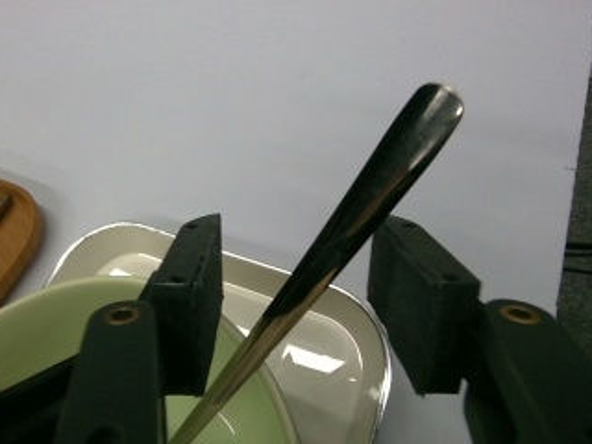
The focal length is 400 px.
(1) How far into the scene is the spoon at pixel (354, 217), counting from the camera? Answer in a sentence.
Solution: That's 63 millimetres.
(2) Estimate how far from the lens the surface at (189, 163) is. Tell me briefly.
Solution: Maybe 217 millimetres.
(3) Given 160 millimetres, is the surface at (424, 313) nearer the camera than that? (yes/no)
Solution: yes
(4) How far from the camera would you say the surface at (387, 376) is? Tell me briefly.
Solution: Roughly 141 millimetres from the viewpoint.
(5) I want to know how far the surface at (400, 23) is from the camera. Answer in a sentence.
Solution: Its depth is about 252 millimetres.
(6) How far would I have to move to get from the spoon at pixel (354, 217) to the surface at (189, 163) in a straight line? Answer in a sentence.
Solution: My estimate is 172 millimetres.
